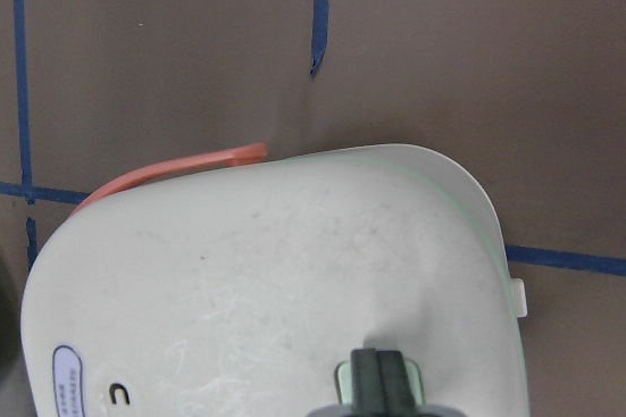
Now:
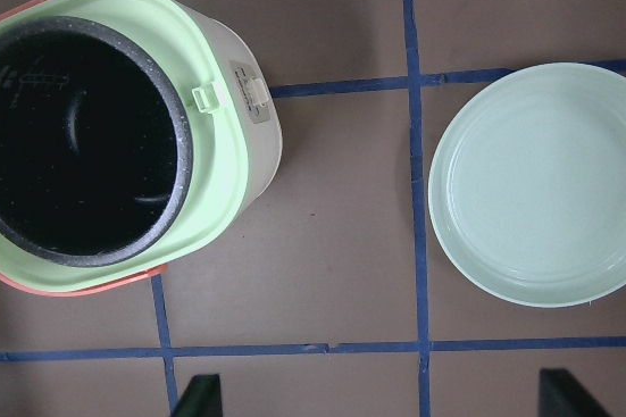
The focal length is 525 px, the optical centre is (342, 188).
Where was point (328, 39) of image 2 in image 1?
[605, 197]
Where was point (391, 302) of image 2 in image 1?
out of view
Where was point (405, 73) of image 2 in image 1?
out of view
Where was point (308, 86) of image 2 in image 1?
[558, 256]
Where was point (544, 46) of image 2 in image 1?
out of view
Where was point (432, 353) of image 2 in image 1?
out of view
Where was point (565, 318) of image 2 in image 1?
out of view
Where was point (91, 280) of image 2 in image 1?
out of view
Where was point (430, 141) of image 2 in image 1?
out of view
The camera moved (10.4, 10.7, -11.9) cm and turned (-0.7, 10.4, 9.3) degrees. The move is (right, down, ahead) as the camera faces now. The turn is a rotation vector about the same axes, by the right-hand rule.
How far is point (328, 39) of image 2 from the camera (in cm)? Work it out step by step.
Same point in image 1: (605, 197)
Lens distortion: small
Corrected for the turn = (605, 197) rotated by (0.7, -10.4, -9.3) degrees = (493, 158)
Parallax in x = 493 − 328 = 165 px
Pixels from centre = 493 − 342 = 151 px
Depth = (focal length × move right − pixels from centre × move ahead) ÷ parallax = (525 × 10.4 − 151 × (-11.9)) ÷ 165 = (5460 − (-1796.9)) ÷ 165 = 7256.9 ÷ 165 = 44.0 cm
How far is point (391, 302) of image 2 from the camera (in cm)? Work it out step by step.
Same point in image 1: out of view, so can't triangulate
Depth by eye ≈ 48.2 cm
